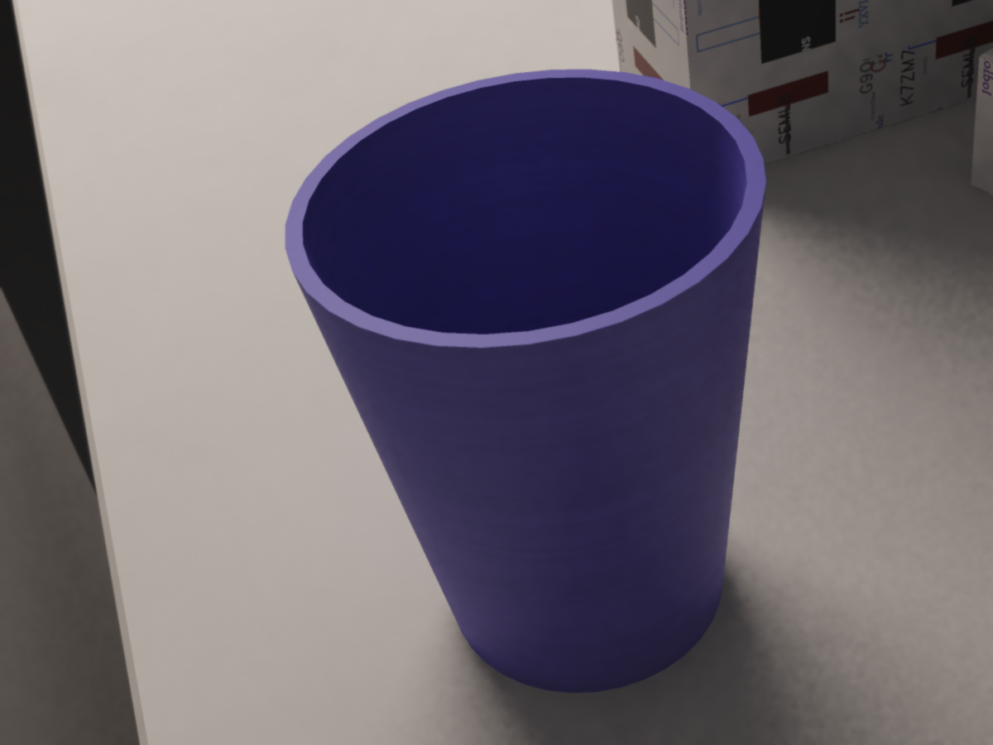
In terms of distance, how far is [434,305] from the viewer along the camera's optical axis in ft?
0.954

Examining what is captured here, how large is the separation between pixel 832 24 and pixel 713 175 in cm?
15.4

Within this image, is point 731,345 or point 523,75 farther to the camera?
point 523,75

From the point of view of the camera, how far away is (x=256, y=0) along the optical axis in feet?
1.794

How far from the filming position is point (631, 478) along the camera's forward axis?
0.243m

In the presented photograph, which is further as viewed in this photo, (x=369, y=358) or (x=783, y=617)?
(x=783, y=617)

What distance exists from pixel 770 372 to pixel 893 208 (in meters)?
0.072

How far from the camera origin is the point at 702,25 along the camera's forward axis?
382 mm

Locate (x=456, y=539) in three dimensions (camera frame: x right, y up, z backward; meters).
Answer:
(-0.007, -0.029, -0.260)

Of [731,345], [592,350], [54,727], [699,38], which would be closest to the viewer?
[592,350]

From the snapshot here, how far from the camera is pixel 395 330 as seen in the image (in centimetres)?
22.3

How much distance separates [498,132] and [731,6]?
0.418ft

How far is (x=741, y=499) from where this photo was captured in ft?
1.050

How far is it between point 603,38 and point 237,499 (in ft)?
0.719

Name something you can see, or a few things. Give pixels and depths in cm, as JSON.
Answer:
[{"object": "cup", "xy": [563, 425], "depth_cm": 22.9}]

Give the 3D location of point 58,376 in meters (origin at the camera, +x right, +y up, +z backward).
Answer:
(-0.501, -0.004, -1.698)

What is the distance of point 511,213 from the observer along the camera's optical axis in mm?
289

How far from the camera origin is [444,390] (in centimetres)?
22.6
